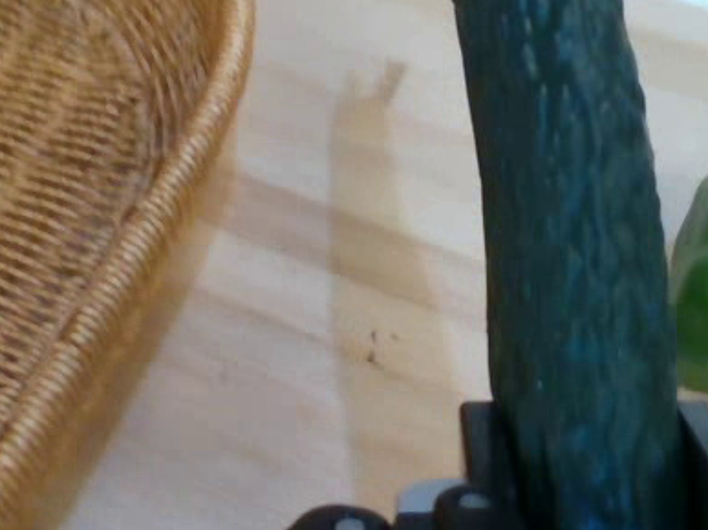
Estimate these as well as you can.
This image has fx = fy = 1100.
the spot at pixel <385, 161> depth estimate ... 15.9 inches
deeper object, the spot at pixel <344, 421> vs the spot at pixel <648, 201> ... the spot at pixel <344, 421>
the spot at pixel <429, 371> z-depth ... 14.3 inches
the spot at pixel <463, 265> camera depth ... 15.0 inches
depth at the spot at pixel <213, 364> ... 14.5 inches
